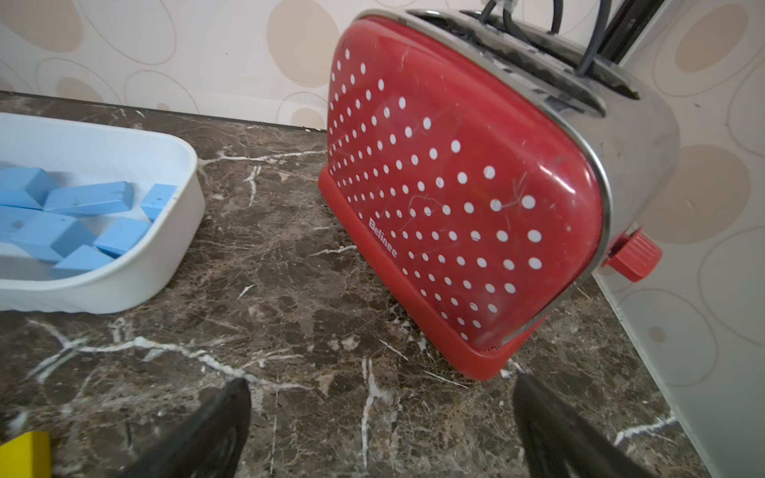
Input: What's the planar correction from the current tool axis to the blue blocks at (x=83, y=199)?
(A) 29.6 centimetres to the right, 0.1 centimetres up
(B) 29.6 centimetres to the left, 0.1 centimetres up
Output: (B)
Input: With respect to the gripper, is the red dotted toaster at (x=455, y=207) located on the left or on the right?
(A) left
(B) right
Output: (B)
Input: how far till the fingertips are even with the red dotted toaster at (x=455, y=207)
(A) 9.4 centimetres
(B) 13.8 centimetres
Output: (A)
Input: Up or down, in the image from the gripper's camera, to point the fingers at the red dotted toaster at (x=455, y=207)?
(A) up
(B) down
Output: (A)
